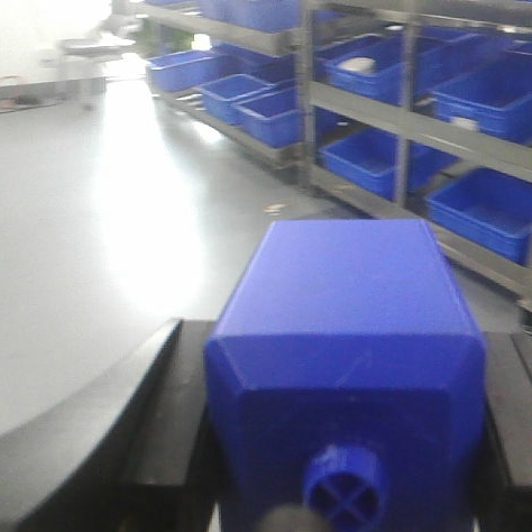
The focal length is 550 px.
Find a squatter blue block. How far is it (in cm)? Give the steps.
Pixel: (347, 352)
Opposite edges: (208, 379), (483, 379)
Apparent size = 483 - 208 = 275 px
Physical size ≈ 4.2 cm
Distance = focal length * physical size / apparent size = 550 * 4.2 / 275 = 8.4 cm
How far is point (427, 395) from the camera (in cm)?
7.8
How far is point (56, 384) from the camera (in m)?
1.623
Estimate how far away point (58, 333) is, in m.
1.838
